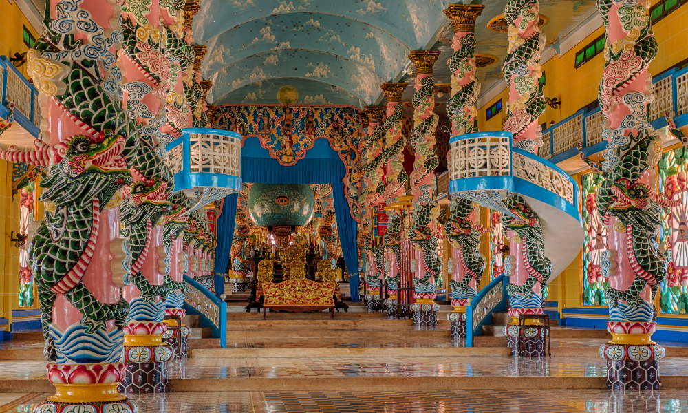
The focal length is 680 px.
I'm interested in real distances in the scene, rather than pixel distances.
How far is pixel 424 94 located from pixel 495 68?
16.6 ft

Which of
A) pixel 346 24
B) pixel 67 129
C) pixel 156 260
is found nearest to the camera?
pixel 67 129

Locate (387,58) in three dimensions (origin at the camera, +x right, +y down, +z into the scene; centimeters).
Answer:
(116, -399, 1845)

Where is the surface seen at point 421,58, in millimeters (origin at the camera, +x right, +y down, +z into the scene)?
(1702, -3260, 14992)

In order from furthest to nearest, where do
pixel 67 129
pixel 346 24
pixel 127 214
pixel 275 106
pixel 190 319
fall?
1. pixel 275 106
2. pixel 346 24
3. pixel 190 319
4. pixel 127 214
5. pixel 67 129

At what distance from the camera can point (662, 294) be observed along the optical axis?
1219 cm

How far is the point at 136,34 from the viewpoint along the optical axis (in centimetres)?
555

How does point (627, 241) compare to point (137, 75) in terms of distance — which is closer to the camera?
point (137, 75)

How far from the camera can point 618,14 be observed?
22.4 ft

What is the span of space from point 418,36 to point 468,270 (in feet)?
20.5

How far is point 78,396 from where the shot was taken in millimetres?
3586

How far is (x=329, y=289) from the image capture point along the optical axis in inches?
607

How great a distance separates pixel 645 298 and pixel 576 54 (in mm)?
10263

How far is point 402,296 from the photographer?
16.8m

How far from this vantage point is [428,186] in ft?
43.8

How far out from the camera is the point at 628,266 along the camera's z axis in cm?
667

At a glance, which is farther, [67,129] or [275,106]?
[275,106]

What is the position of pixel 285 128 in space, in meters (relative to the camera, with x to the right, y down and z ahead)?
(-1.90, -2.53, 22.06)

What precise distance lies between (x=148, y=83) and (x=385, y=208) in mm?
11643

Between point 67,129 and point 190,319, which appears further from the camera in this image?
point 190,319

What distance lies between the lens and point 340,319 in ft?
47.7

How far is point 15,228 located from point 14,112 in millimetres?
3427

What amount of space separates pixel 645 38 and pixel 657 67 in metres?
6.60
